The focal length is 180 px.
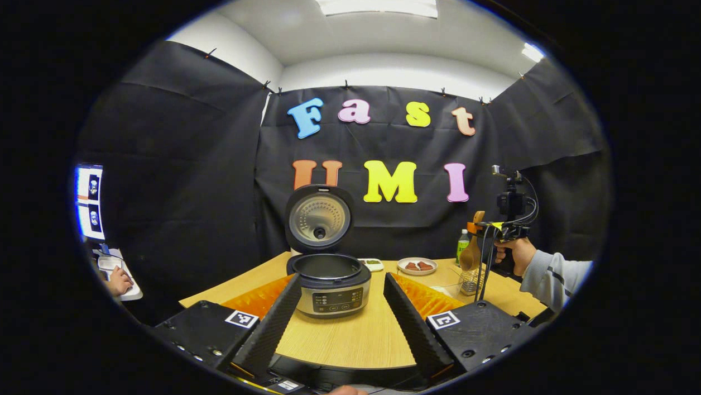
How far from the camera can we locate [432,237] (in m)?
1.02

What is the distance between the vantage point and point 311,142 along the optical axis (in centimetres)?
109.2

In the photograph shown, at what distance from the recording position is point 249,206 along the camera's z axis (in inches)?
39.96

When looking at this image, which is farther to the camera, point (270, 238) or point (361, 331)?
point (270, 238)

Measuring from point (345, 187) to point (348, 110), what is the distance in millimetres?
606

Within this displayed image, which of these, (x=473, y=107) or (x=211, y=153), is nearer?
(x=211, y=153)

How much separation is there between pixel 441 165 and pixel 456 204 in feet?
1.01

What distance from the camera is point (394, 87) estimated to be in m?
1.10

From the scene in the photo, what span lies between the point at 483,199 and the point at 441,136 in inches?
22.69

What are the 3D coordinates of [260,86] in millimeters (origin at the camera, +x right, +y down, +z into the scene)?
(-670, -941, 954)

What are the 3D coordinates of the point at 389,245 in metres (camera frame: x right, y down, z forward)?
(0.241, 0.333, 1.035)

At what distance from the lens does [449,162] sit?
1.03m

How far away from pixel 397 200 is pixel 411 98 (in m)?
0.89

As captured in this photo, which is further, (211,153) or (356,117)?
(356,117)

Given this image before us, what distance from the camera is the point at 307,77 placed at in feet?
3.96

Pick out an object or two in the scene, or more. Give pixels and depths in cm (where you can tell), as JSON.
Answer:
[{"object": "wire chopstick holder", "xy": [468, 282]}, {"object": "wooden spoon", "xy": [471, 254]}, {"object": "rice cooker", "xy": [331, 286], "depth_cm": 34.9}]

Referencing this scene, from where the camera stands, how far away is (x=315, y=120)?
109.5 cm

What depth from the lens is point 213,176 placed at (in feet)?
2.50
